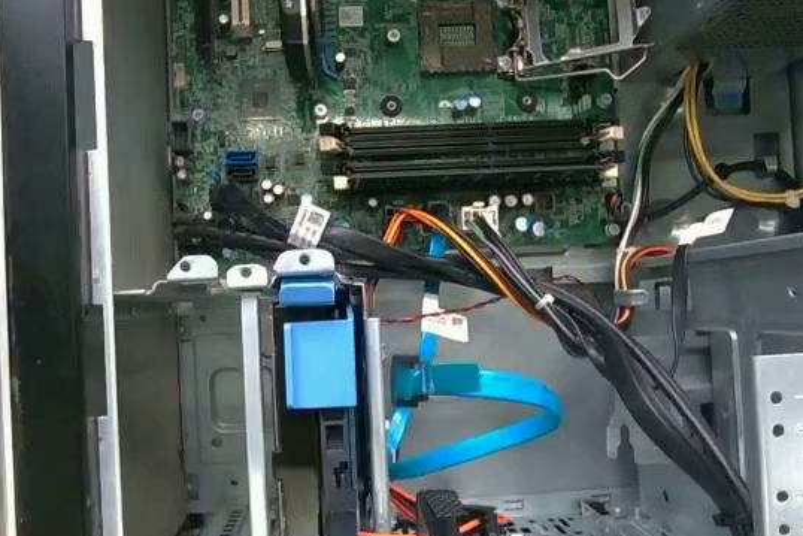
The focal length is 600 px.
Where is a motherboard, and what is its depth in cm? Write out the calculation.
Pixel: (344, 73)
Opposite edges: (170, 88), (614, 88)
Apparent size = 614 - 170 = 444 px
Physical size ~ 24.3 cm
Distance from the camera = focal length * physical size / apparent size = 600 * 24.3 / 444 = 32.8 cm
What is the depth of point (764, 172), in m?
0.34
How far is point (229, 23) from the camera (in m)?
0.32
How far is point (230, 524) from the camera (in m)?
0.30
